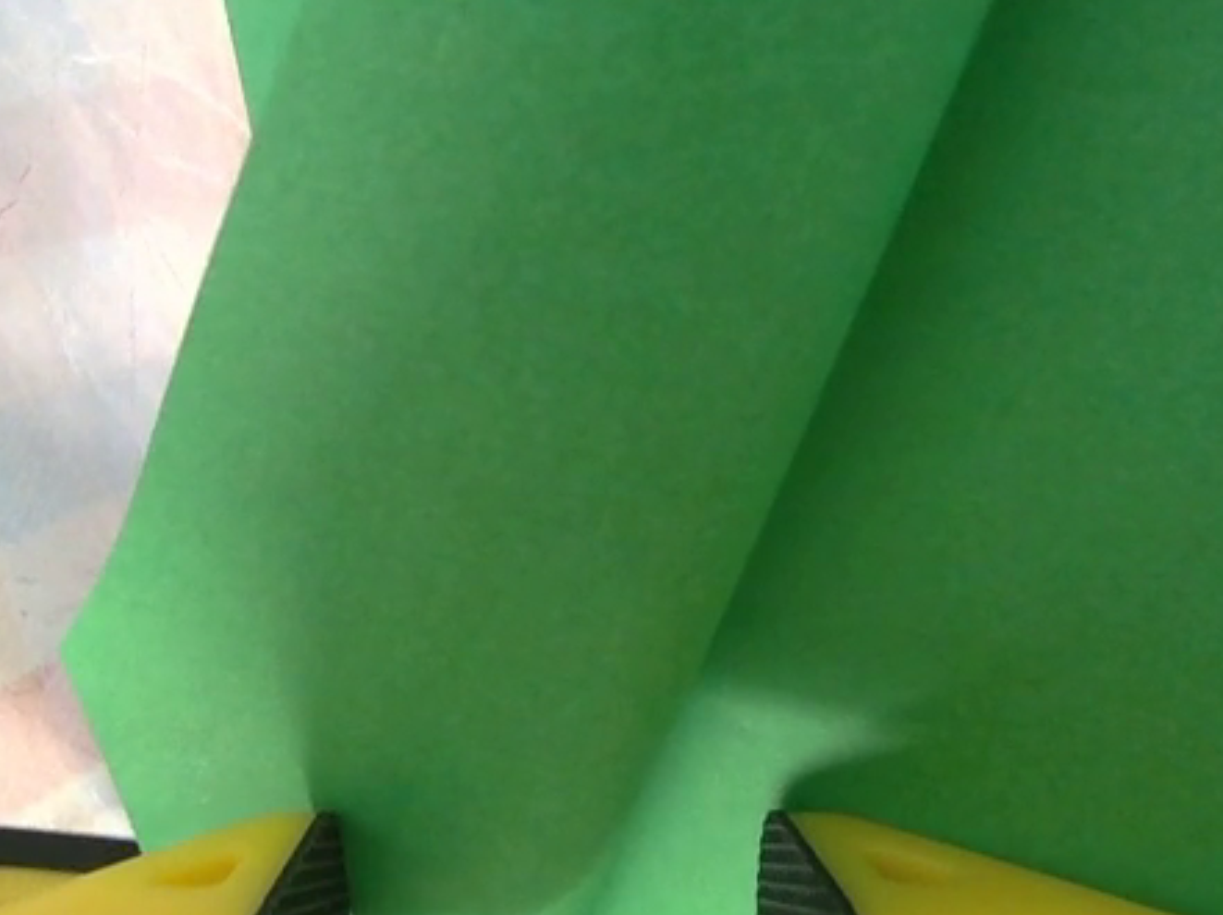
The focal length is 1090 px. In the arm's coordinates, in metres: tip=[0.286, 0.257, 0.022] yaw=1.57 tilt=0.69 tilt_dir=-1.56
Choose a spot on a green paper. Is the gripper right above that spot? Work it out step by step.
Green paper: pixel (772, 203)
Going straight down, the gripper lands at: (553, 866)
Error right in the picture ≈ 0.014 m
Error up in the picture ≈ 0.058 m
Picture right, in the arm's axes = (cos(yaw), sin(yaw)) = (cos(1.57), sin(1.57)) = (0.001, 1.000)
Picture up, in the arm's axes = (-sin(yaw), cos(yaw)) = (-1.000, 0.001)
Move = error right * picture right + error up * picture up = 0.014 * (0.001, 1.000) + 0.058 * (-1.000, 0.001) = (-0.058, 0.014) m
Goal = tip + move = (0.286, 0.257) + (-0.058, 0.014) = (0.228, 0.271) m
Length of the move = sqrt((-0.058)^2 + 0.014^2) = 0.060 m
Lined up (within 0.02 m)? 0.060 >= 0.02, so no
